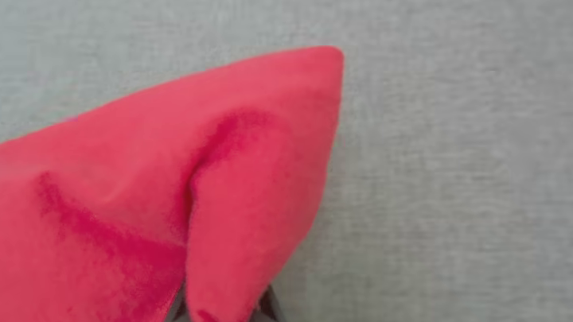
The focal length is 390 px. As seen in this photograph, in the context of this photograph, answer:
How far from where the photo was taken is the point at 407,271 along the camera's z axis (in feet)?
0.407

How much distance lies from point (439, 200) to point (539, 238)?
0.029 metres

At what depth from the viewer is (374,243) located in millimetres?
128

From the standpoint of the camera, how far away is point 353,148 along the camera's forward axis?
142mm

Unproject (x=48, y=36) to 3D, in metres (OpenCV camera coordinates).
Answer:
(-0.116, -0.062, 0.185)

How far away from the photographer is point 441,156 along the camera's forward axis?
0.138 metres

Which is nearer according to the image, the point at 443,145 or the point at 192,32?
the point at 443,145

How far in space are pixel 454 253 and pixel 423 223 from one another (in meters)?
0.012

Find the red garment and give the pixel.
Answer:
(39, 277)

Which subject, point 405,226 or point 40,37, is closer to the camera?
point 405,226

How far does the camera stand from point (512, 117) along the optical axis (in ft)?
0.464

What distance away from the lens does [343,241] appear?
0.420ft

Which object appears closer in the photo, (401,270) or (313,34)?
(401,270)

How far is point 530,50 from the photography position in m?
0.150

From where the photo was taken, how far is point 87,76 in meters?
0.170

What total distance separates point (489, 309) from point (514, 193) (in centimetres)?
3.7

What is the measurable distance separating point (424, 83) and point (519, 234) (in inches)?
2.34

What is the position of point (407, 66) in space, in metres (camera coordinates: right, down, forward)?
(0.043, -0.034, 0.155)
